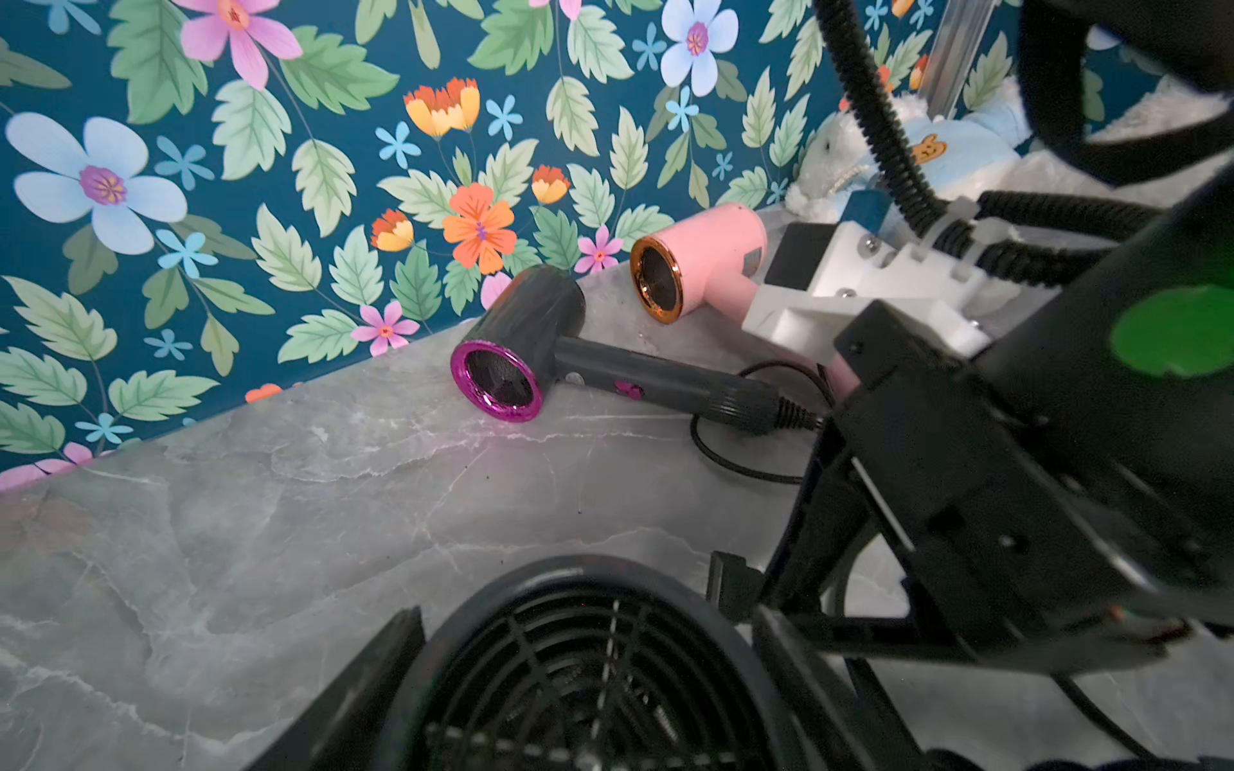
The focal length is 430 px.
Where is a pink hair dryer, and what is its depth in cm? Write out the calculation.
Pixel: (691, 263)
Endpoints: (630, 262), (759, 264)
Size in the image = sqrt((759 - 630)^2 + (264 - 262)^2) = 129 px
Actual size ≈ 11.5 cm
Depth = focal length * actual size / size in the image = 430 * 11.5 / 129 = 38.3 cm
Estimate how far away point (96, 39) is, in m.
0.27
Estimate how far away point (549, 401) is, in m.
0.36
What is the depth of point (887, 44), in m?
0.49
